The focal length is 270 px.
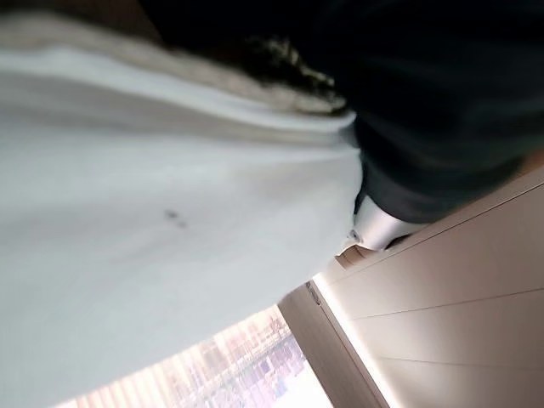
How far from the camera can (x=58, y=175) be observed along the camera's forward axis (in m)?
0.103

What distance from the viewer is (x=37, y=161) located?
0.099 metres

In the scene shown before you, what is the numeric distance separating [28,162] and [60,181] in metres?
0.011

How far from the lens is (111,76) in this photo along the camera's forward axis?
10.4 centimetres

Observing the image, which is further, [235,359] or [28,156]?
[235,359]

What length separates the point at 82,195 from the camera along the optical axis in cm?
11.1

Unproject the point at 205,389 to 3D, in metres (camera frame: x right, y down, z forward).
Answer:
(-0.425, 0.993, 1.550)

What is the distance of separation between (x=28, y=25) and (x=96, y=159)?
4.7 cm

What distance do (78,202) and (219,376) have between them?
1.794m

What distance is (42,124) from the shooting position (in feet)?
0.316

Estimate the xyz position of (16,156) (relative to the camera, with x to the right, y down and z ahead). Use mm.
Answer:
(-95, -23, 96)

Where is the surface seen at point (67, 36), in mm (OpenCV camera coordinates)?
(-73, -64, 91)

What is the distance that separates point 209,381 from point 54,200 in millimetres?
1789

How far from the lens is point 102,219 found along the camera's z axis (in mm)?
120

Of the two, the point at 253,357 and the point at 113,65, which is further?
the point at 253,357

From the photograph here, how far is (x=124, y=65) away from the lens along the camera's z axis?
0.102 m

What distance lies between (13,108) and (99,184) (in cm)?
3.6

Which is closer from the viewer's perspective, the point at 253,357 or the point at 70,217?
the point at 70,217

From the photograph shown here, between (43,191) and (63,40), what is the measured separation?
5.5cm

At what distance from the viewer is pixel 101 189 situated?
0.372 ft

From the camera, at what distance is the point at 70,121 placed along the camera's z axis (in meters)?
0.100
